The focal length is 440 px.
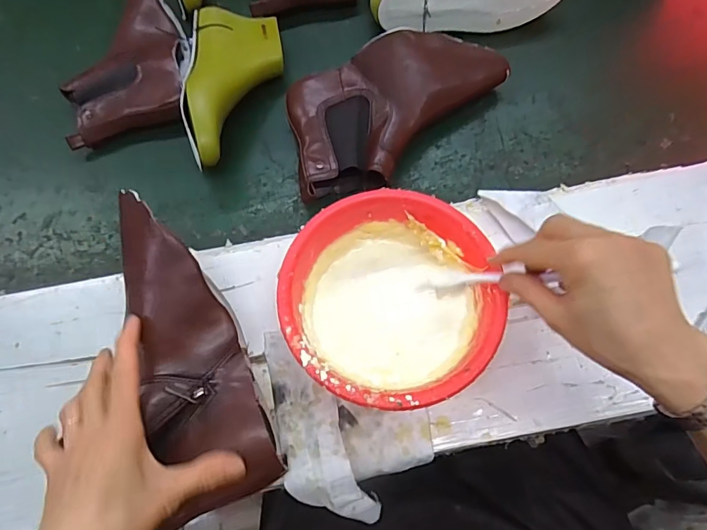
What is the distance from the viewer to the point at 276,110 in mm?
605

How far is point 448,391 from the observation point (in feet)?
1.14

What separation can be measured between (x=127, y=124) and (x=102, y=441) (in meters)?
0.43

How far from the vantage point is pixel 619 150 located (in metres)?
0.55

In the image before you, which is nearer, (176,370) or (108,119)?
(176,370)

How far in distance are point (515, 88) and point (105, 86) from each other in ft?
1.80

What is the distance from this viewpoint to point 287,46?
2.150 feet

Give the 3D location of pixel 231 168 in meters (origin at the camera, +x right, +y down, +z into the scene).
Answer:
(-0.158, -0.125, 0.573)

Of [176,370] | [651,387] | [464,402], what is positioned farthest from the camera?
[464,402]

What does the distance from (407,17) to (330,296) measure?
16.40 inches

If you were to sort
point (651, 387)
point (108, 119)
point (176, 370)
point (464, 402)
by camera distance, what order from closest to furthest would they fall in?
point (651, 387), point (176, 370), point (464, 402), point (108, 119)

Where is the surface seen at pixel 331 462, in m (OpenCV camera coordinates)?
(-0.019, 0.171, 0.382)

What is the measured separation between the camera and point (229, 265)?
46.7 centimetres

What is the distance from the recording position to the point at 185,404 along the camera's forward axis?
1.206ft

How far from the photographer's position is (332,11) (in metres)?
0.67

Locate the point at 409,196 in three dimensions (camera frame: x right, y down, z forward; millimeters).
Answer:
(52, -64, 415)

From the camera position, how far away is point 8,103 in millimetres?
646

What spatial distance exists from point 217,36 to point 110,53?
0.16 m

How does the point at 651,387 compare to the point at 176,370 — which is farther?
the point at 176,370

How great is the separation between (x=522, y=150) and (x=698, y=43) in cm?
32.5

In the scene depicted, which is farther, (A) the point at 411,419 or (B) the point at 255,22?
(B) the point at 255,22

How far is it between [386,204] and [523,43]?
1.280ft

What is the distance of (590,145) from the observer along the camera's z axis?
0.55m
